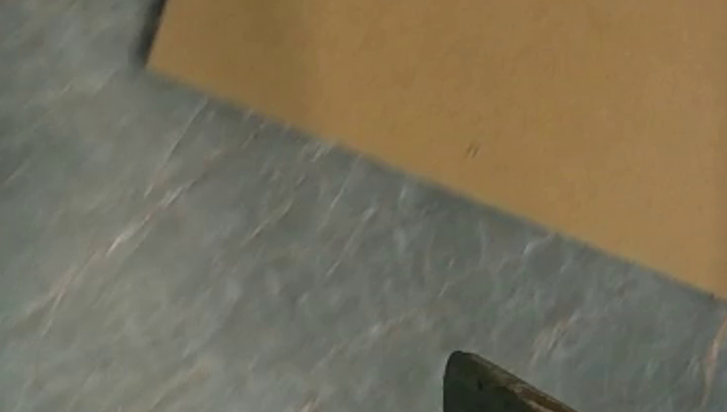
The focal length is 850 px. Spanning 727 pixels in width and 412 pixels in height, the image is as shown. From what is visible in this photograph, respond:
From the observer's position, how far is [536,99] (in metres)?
0.295

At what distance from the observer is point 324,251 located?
0.262 metres

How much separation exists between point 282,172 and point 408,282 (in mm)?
64

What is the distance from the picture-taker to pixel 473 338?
0.310 metres

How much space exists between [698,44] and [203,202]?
19.9 centimetres

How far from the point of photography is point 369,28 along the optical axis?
9.82 inches

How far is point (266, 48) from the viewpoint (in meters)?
0.231

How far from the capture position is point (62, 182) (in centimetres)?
20.7

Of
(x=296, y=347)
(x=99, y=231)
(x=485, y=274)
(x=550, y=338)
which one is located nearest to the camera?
(x=99, y=231)

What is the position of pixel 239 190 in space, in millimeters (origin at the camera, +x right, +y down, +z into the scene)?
(-36, -4, 239)

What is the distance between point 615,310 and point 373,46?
0.164 meters

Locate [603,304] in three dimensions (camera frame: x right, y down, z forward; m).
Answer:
(0.090, 0.039, 0.349)

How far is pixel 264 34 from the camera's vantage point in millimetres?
230

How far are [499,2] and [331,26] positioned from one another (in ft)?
0.200

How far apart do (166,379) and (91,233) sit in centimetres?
5.1

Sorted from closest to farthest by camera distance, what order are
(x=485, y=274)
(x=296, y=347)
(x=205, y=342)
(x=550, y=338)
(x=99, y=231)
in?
(x=99, y=231) → (x=205, y=342) → (x=296, y=347) → (x=485, y=274) → (x=550, y=338)

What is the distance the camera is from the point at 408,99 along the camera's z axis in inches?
10.37

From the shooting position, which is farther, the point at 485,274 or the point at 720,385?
the point at 720,385

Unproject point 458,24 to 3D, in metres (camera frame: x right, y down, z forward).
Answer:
(0.026, -0.054, 0.269)

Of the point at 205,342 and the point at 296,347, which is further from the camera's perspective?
the point at 296,347

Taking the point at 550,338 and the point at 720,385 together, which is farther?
the point at 720,385

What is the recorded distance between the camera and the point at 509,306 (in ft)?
1.039

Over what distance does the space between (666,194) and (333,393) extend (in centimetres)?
15.5
